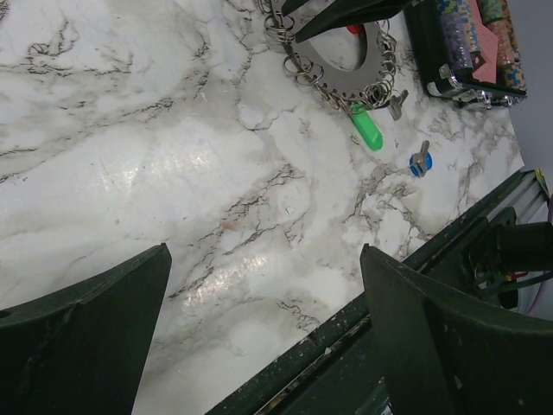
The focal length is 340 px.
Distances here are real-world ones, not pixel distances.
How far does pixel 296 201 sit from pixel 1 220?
16.9 centimetres

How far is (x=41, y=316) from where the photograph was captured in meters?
0.072

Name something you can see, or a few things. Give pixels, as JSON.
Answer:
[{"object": "keyring", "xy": [346, 82]}]

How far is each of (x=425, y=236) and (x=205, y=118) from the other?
0.263m

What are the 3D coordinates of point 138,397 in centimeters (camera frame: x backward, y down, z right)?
(-16.4, 9.1, -6.9)

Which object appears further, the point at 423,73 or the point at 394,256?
the point at 423,73

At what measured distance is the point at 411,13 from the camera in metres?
0.399

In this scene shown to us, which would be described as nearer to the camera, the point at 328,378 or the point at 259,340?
the point at 259,340

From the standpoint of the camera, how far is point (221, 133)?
0.711ft

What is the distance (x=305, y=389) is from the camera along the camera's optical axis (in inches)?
9.08

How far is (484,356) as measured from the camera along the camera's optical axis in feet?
0.200

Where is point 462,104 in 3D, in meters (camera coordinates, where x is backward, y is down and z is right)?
(-0.464, -0.148, 0.254)

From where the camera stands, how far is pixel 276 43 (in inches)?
10.23

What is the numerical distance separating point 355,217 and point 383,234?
40 mm

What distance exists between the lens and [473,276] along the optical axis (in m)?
0.400

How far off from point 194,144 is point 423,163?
267 mm

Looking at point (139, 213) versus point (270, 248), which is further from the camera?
point (270, 248)

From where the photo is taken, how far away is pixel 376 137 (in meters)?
0.319
